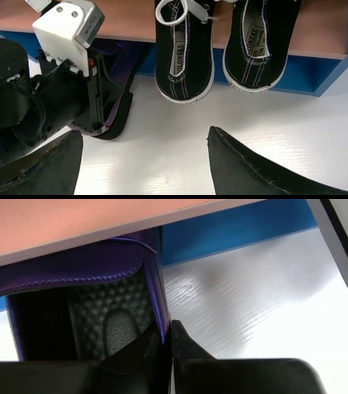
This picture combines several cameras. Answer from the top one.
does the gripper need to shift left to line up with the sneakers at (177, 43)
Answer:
No
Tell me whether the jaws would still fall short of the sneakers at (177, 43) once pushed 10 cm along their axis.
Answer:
Yes
